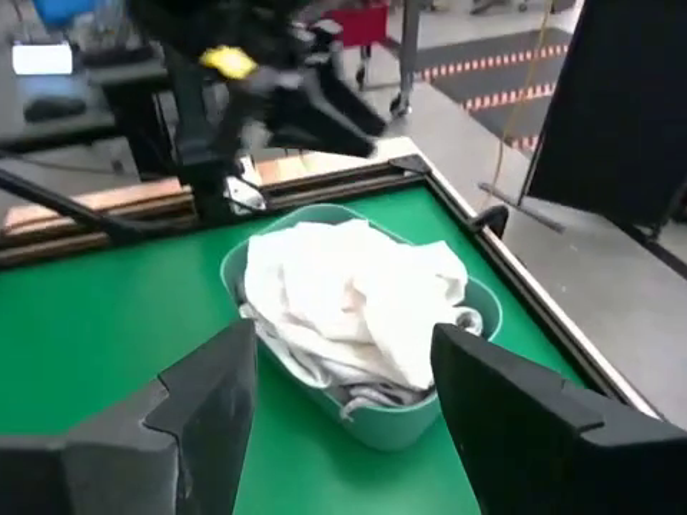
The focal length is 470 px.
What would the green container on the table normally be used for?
It is normally used for holding or carrying things, such as laundry.
is point x=377, y=77 closer than 200 centimetres to the camera
No.
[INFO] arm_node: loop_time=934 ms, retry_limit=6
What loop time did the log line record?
934 ms
is the teal basket @ x=412, y=417 further away than 55 centimetres from cam
No.
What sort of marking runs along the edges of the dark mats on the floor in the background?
The dark mats have red and white striped edges.
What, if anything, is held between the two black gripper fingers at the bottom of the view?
Nothing
